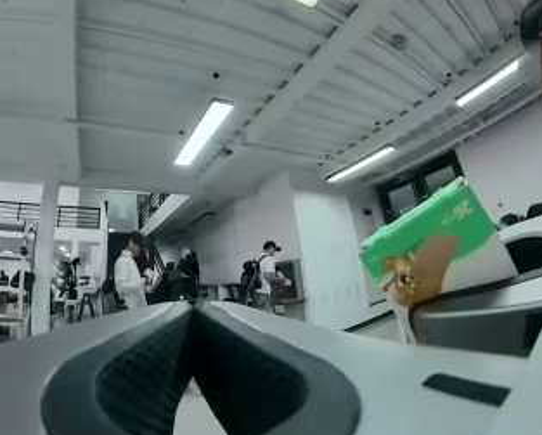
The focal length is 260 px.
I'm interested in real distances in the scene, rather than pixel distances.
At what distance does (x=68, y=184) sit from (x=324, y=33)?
4.039m

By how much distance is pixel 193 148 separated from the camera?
255.5 centimetres

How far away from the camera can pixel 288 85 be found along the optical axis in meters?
2.480

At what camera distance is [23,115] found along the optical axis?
69.83 inches

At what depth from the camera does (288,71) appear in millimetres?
2359

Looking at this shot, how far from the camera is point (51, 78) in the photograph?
1.572 metres

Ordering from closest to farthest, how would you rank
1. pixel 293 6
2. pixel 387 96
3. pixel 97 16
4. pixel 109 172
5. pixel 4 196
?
pixel 97 16 < pixel 293 6 < pixel 387 96 < pixel 109 172 < pixel 4 196

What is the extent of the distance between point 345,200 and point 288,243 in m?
1.569

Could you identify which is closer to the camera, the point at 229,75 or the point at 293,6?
the point at 293,6

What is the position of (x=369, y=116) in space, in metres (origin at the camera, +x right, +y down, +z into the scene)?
(1.406, -1.324, 3.492)

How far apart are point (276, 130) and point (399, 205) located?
3526mm

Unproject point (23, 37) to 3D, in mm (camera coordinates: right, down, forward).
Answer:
(-1818, -1378, 1089)

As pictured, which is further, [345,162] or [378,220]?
[378,220]

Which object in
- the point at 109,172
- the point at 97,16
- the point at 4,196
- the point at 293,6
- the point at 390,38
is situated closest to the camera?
the point at 97,16

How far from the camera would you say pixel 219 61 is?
2019 millimetres

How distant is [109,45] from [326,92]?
229.3 centimetres

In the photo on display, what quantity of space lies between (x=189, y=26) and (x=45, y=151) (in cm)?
271.4

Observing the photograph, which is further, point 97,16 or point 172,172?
point 172,172

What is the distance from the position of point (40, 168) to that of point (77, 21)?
290.0 centimetres

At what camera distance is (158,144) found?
3.140 m

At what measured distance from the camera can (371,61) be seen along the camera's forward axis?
2.424 metres

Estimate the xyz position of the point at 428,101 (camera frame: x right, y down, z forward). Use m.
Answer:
(2.235, -1.474, 3.312)

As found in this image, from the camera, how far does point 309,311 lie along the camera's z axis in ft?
13.313
